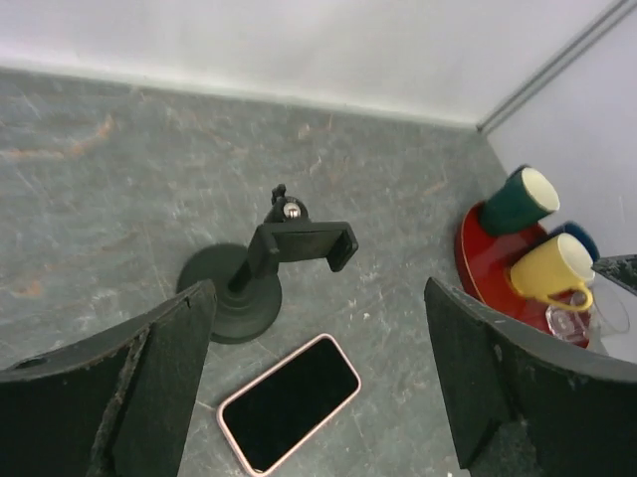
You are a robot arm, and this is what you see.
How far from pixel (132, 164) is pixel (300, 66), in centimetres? 29.9 cm
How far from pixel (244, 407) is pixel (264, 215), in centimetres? 22.9 cm
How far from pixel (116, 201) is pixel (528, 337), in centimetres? 42.5 cm
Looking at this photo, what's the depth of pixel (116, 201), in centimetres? 41.3 cm
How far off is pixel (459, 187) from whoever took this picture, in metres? 0.732 m
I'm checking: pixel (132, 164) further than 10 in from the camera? Yes
